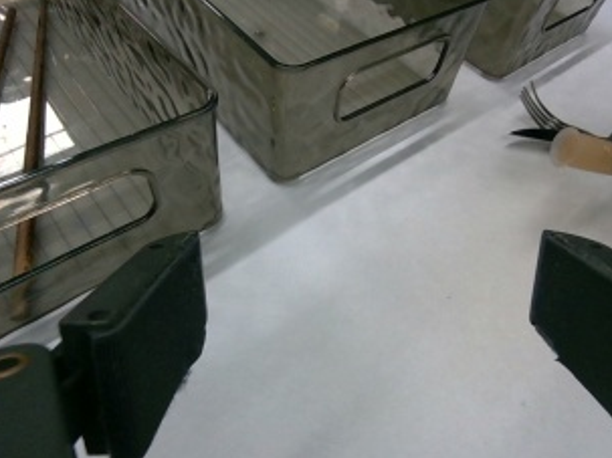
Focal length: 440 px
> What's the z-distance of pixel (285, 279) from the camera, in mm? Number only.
215
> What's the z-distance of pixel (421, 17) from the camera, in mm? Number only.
293
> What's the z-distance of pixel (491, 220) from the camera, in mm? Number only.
245
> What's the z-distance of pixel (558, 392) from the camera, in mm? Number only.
188
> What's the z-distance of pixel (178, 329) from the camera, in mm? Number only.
85
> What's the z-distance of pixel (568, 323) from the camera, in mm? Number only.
84
